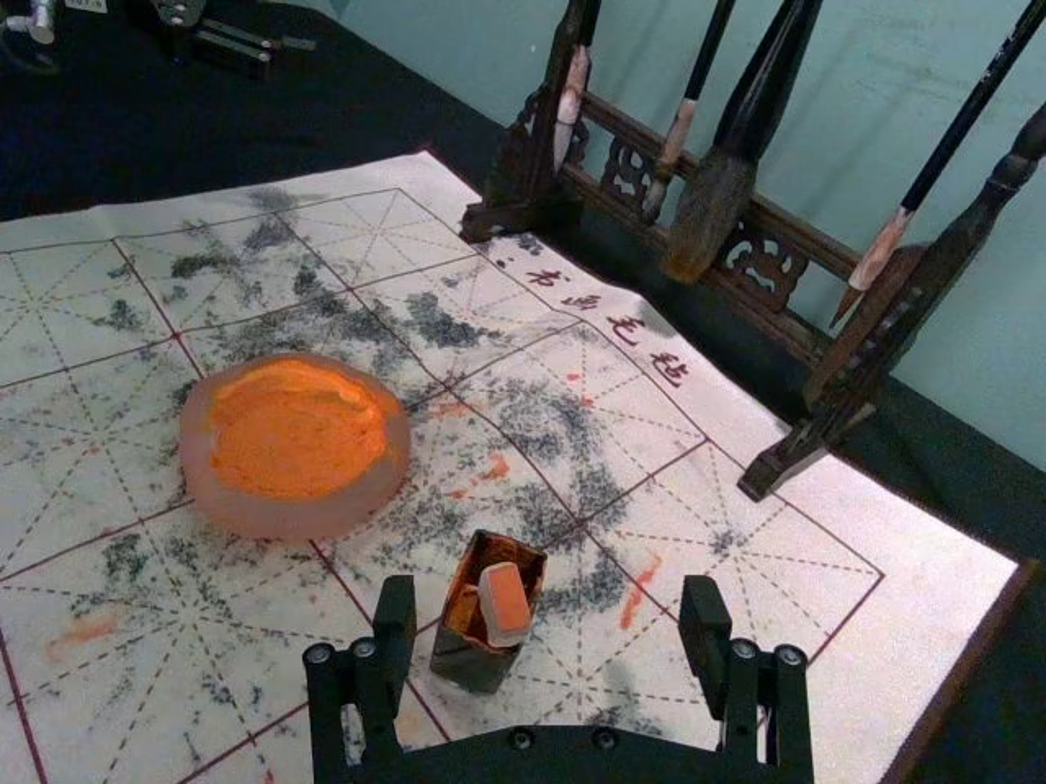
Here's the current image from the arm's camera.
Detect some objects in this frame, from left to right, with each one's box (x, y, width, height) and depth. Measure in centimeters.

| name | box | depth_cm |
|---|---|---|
| white calligraphy practice mat | [0, 154, 1017, 630] | 32.5 |
| round dish with orange paste | [180, 353, 229, 186] | 27.0 |
| small dark square box | [430, 529, 118, 164] | 20.3 |
| dark wooden brush rack | [461, 0, 500, 500] | 33.0 |
| orange and white eraser | [479, 562, 52, 85] | 18.0 |
| calligraphy brush | [552, 0, 49, 173] | 36.9 |
| calligraphy brush | [642, 0, 92, 224] | 33.4 |
| calligraphy brush | [662, 0, 160, 283] | 30.8 |

